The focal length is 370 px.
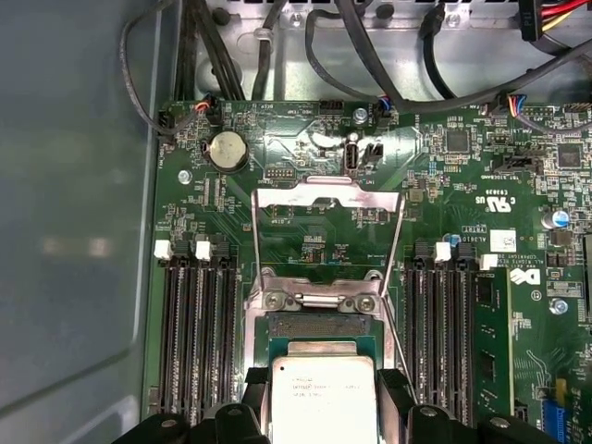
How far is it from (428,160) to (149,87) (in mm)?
154

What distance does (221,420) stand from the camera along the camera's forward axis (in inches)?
3.98

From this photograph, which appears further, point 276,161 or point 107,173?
point 276,161

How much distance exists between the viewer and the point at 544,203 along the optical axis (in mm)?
189

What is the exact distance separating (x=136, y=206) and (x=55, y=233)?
0.199ft

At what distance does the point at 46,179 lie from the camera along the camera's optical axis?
121 mm

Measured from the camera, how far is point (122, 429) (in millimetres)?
179

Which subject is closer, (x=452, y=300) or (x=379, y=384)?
(x=379, y=384)

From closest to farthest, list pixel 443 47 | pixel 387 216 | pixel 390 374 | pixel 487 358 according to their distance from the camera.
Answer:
pixel 390 374 → pixel 487 358 → pixel 387 216 → pixel 443 47

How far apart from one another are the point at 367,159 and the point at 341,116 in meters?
0.029

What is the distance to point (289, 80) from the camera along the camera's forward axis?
0.217m

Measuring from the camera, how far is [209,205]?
19.7 cm

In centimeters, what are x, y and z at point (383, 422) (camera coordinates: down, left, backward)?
(7.2, -3.2, -13.3)

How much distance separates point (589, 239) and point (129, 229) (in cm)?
23.1

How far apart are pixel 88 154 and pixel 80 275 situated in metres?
0.047

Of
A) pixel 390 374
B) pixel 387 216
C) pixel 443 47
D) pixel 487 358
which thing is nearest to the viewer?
pixel 390 374

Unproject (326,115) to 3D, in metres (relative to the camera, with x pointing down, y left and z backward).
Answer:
(-0.061, -0.016, -0.200)

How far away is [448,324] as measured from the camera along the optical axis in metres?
0.182

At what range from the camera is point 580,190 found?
0.620 feet

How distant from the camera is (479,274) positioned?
176mm

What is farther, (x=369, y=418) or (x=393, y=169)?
(x=393, y=169)

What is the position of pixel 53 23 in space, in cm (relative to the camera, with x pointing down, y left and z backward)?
(-6.8, 8.2, -12.2)

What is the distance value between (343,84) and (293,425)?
17.8 cm
